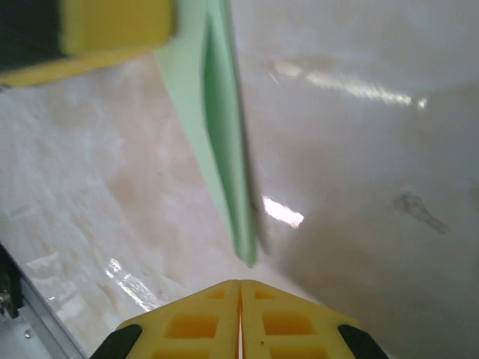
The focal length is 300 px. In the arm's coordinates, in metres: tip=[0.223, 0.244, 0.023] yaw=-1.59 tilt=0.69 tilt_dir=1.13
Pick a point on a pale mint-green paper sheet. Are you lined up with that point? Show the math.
Pale mint-green paper sheet: pixel (197, 61)
Going straight down, the gripper lands at: (264, 276)
Error right in the image ~ -0.026 m
Error up in the image ~ 0.075 m
Image right, in the arm's axes = (cos(yaw), sin(yaw)) = (cos(-1.59), sin(-1.59)) = (-0.019, -1.000)
Image up, in the arm's axes = (-sin(yaw), cos(yaw)) = (1.000, -0.019)
Move = error right * image right + error up * image up = -0.026 * (-0.019, -1.000) + 0.075 * (1.000, -0.019) = (0.075, 0.025) m
Goal = tip + move = (0.223, 0.244) + (0.075, 0.025) = (0.298, 0.269) m
Length of the move = sqrt(0.075**2 + 0.025**2) = 0.079 m
Lined up (within 0.02 m)? 0.079 >= 0.02, so no
